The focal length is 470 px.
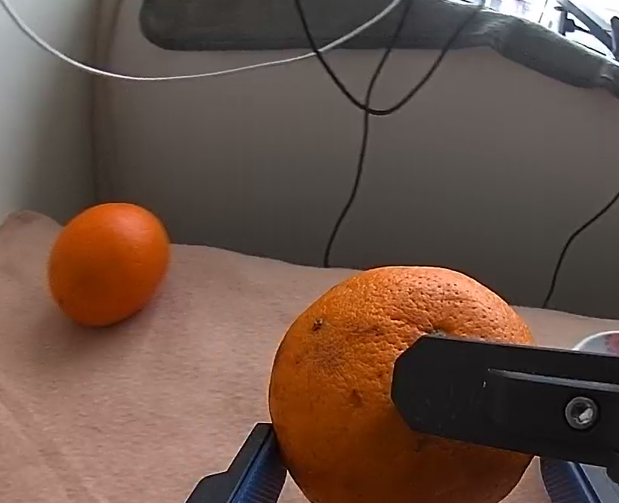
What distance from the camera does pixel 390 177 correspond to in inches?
16.29

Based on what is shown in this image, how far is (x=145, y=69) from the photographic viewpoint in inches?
15.53

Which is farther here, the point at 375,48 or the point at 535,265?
the point at 535,265

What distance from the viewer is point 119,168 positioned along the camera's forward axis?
44.8 cm

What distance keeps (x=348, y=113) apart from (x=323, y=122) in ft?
0.075

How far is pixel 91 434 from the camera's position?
0.615ft

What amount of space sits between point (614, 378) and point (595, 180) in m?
0.419

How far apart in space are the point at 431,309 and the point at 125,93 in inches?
16.06

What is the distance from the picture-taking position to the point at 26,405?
0.192 metres

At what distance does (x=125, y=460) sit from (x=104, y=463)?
0.034 feet

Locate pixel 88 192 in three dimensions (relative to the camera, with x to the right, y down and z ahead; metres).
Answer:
(-0.237, -0.066, 0.451)

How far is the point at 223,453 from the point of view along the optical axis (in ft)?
0.628

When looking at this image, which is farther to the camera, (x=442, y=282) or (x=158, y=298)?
(x=158, y=298)

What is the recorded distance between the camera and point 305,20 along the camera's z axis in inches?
13.98

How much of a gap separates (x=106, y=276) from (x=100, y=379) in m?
0.052

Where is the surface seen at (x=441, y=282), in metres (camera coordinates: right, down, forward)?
(0.031, 0.007, 0.106)

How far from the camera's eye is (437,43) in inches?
13.80

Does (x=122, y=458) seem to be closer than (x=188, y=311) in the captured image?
Yes

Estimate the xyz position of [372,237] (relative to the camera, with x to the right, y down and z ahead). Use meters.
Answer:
(0.060, -0.014, 0.446)

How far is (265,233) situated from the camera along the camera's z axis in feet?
1.504

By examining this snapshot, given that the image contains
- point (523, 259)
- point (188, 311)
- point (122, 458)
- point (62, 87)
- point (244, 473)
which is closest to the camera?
point (244, 473)

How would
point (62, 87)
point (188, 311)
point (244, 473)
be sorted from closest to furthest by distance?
point (244, 473) → point (188, 311) → point (62, 87)

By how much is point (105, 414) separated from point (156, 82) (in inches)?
12.17
